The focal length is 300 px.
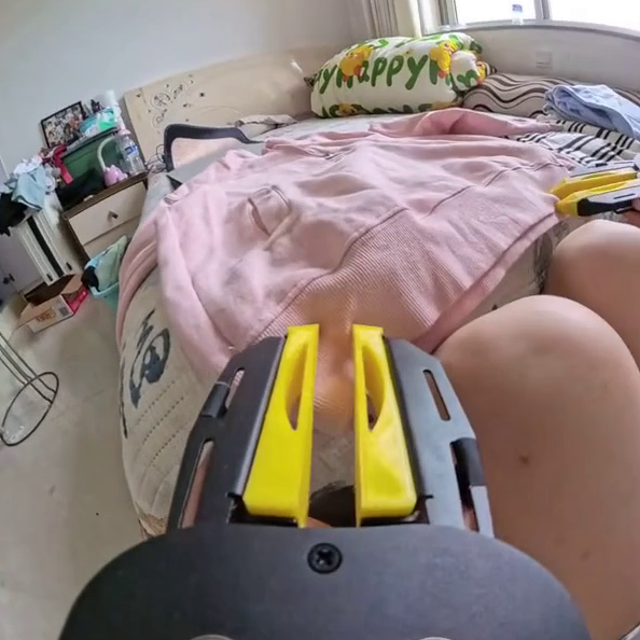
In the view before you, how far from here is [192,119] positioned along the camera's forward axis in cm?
190.1

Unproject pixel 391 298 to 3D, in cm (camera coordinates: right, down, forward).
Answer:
(4.8, -1.4, 19.7)

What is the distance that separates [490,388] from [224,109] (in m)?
2.63

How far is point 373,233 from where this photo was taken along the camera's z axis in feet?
0.71

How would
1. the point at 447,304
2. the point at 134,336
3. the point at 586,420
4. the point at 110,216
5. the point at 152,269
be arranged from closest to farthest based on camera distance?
the point at 586,420
the point at 447,304
the point at 134,336
the point at 152,269
the point at 110,216

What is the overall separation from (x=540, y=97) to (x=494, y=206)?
1.53 m

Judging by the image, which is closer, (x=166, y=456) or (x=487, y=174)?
(x=166, y=456)

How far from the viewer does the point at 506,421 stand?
135 mm

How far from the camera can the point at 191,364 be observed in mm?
196

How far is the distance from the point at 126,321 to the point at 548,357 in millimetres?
404

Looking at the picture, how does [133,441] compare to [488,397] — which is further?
[133,441]

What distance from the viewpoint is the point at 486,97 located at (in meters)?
1.24

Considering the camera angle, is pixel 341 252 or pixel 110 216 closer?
pixel 341 252

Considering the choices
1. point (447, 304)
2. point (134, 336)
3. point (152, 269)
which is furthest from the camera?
point (152, 269)

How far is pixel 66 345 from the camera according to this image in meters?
1.31

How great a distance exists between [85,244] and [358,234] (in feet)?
6.84

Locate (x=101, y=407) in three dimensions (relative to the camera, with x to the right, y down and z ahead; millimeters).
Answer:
(-815, 324, 927)

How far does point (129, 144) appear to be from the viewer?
158.8 centimetres

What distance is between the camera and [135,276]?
0.37 m

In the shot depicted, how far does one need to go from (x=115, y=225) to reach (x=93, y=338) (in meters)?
0.78

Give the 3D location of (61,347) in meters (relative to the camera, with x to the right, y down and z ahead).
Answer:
(-1.423, 0.150, 1.302)

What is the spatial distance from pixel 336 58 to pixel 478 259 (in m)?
2.26

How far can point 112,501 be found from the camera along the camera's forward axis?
0.65 metres
